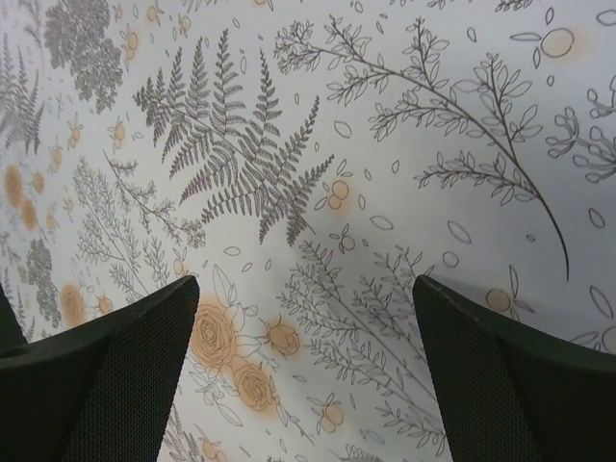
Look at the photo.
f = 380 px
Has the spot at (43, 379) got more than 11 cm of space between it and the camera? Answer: Nope
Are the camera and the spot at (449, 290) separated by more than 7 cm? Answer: Yep
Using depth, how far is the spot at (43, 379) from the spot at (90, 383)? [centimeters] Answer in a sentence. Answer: It comes to 1.5 cm.
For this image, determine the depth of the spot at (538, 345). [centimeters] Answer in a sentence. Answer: It's roughly 8.1 cm from the lens.
